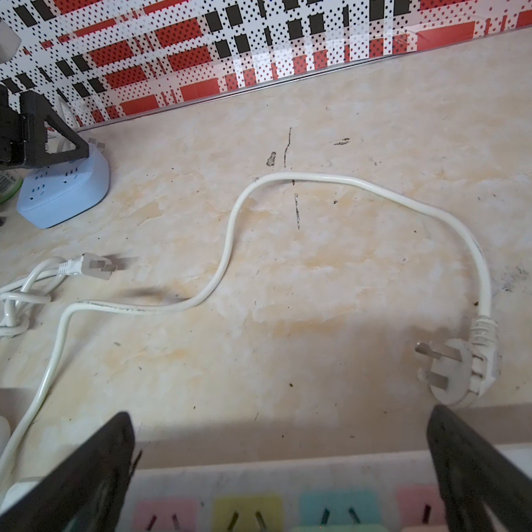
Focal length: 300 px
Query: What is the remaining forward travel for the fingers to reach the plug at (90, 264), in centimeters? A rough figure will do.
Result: Approx. 17 cm
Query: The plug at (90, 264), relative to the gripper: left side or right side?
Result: Left
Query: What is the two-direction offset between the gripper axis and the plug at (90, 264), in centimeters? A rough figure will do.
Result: 16 cm to the left, then 4 cm down
